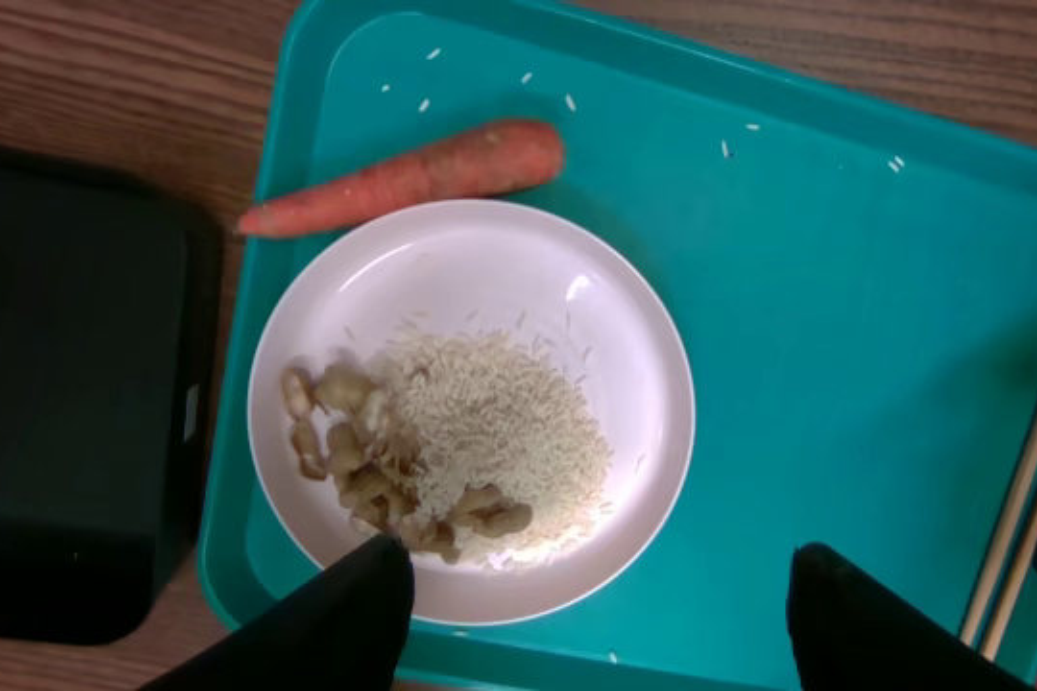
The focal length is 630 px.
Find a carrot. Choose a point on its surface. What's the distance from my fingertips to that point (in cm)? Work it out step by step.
Where the fingertips would meet: pixel (596, 568), depth: about 9.5 cm
Carrot: pixel (500, 156), depth: about 23.8 cm
Forward = object depth - fingertip depth = 23.8 - 9.5 = 14.3 cm
Right of the fingertips: about -3.8 cm
Down from the fingertips: about -10.7 cm
Straight-line distance = sqrt(forward^2 + right^2 + down^2) = sqrt(14.3^2 + (-3.8)^2 + (-10.7)^2) = 18.3 cm
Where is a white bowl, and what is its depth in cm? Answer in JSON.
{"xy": [454, 265], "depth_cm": 26.3}
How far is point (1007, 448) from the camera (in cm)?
31.3
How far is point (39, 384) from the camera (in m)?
0.26
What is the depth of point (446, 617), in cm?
27.8
